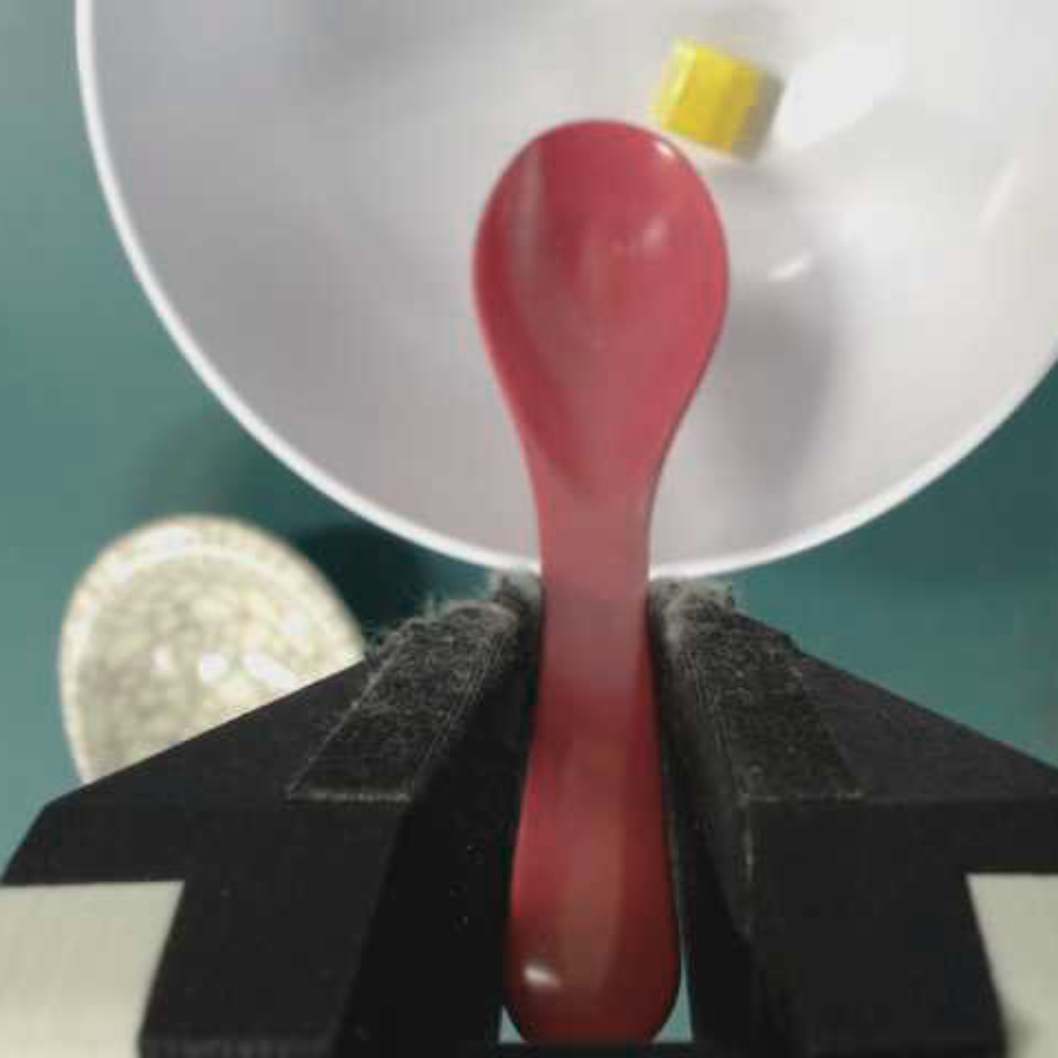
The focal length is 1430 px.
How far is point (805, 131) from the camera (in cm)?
25.2
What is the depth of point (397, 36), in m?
0.247
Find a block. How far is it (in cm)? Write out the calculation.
Position in the image: (710, 100)
Endpoints: (662, 82), (770, 120)
Apparent size = sqrt((770 - 662)^2 + (120 - 82)^2) = 114 px
True size ≈ 2.1 cm
Depth = focal length * true size / apparent size = 1430 * 2.1 / 114 = 26.3 cm
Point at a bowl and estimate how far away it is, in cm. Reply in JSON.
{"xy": [981, 307], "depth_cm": 22.0}
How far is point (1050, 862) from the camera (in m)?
0.080
